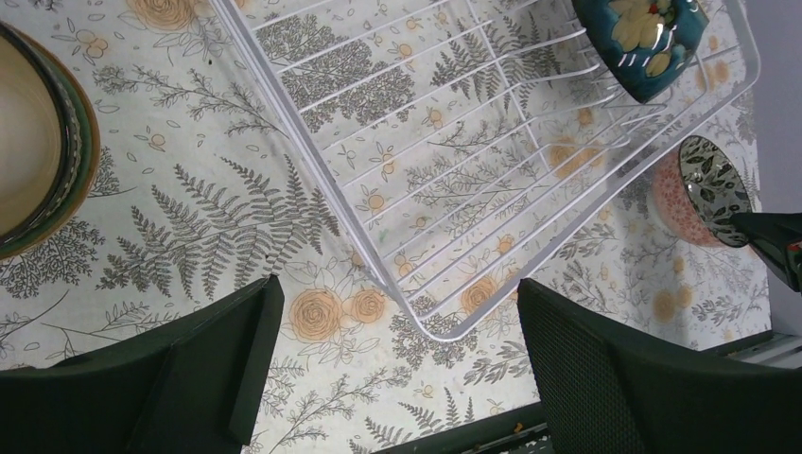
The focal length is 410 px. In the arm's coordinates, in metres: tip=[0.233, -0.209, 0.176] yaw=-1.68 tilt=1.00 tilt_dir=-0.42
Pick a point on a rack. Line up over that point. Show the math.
Rack: at (496, 147)
Spot straight below the gripper: (301, 268)
Offset right in the image ≈ 0.177 m
Offset up in the image ≈ 0.112 m
Image right, in the arm's axes = (cos(yaw), sin(yaw)) = (cos(-1.68), sin(-1.68)) = (-0.109, -0.994)
Image up, in the arm's axes = (-sin(yaw), cos(yaw)) = (0.994, -0.109)
Move = offset right × image right + offset up × image up = 0.177 × (-0.109, -0.994) + 0.112 × (0.994, -0.109) = (0.092, -0.188) m
New position = tip + move = (0.233, -0.209) + (0.092, -0.188) = (0.325, -0.397) m
Length of the move = √(0.092² + (-0.188)²) = 0.209 m
Lined up before moving (within 0.02 m)? 0.209 ≥ 0.02, so no
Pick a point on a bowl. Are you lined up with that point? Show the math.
Bowl: at (700, 194)
Spot straight below the gripper: (301, 268)
Offset right in the image ≈ 0.358 m
Offset up in the image ≈ 0.070 m
Image right, in the arm's axes = (cos(yaw), sin(yaw)) = (cos(-1.68), sin(-1.68)) = (-0.109, -0.994)
Image up, in the arm's axes = (-sin(yaw), cos(yaw)) = (0.994, -0.109)
Move = offset right × image right + offset up × image up = 0.358 × (-0.109, -0.994) + 0.070 × (0.994, -0.109) = (0.031, -0.363) m
New position = tip + move = (0.233, -0.209) + (0.031, -0.363) = (0.264, -0.572) m
Length of the move = √(0.031² + (-0.363)²) = 0.364 m
Lined up (within 0.02 m)? 0.364 ≥ 0.02, so no
